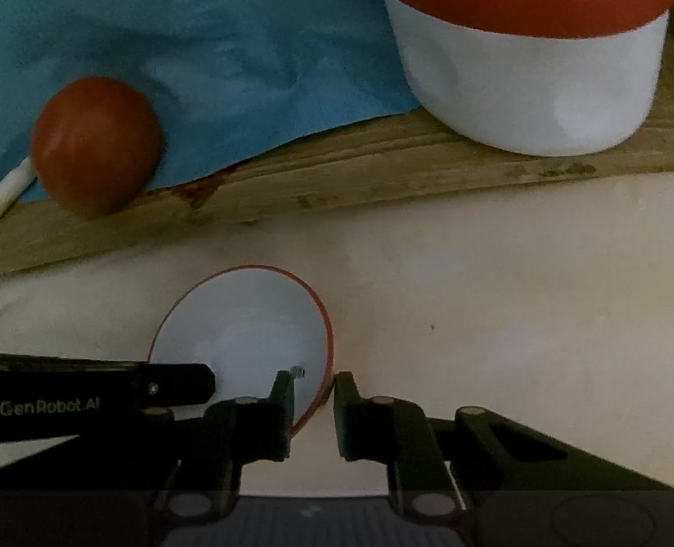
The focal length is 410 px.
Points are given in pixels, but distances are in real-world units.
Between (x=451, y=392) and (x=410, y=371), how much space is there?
0.066 feet

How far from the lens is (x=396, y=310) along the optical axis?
18.5 cm

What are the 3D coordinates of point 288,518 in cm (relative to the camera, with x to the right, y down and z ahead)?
(-0.6, 3.4, 4.9)

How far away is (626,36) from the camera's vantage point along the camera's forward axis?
0.08m

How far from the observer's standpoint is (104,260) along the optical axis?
24.7 centimetres

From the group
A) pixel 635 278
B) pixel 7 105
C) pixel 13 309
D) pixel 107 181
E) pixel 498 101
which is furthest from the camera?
pixel 13 309

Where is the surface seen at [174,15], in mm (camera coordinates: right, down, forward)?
(-74, -121, 152)

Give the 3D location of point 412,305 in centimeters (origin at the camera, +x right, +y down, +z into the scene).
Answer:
(3.4, 1.4, 18.3)

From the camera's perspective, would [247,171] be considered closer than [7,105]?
Yes

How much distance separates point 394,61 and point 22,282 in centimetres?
33.1

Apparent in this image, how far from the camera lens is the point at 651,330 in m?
0.14

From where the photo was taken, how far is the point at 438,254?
6.96 inches

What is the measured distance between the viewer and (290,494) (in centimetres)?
15.5

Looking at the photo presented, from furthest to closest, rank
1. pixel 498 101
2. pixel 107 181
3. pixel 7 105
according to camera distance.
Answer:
pixel 7 105 > pixel 107 181 > pixel 498 101

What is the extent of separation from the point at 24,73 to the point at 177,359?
0.20m

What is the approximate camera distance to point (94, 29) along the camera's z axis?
147 mm

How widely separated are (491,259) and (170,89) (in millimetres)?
176

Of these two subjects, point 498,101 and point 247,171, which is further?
point 247,171

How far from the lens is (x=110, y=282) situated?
0.24 m

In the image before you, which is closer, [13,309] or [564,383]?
[564,383]

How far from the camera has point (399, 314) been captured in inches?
7.24

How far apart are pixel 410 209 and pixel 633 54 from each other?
11.3 centimetres

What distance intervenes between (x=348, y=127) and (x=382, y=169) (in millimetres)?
30
